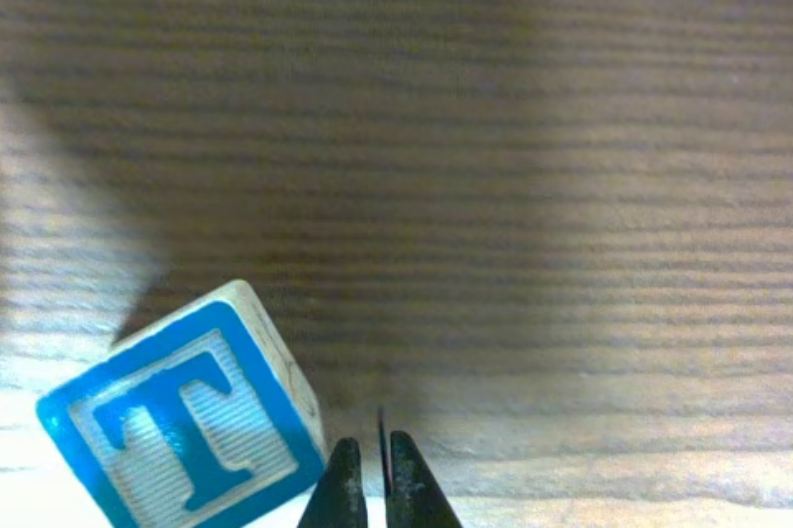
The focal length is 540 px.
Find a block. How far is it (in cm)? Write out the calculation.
Location: (182, 424)
Edges: (135, 336), (245, 522)
Apparent size = sqrt((245 - 135)^2 + (522 - 336)^2) = 216 px
Physical size: about 3.2 cm
Distance = focal length * physical size / apparent size = 540 * 3.2 / 216 = 8.0 cm
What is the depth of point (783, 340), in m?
0.12
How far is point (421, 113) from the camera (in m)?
0.10
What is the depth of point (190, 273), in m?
0.10
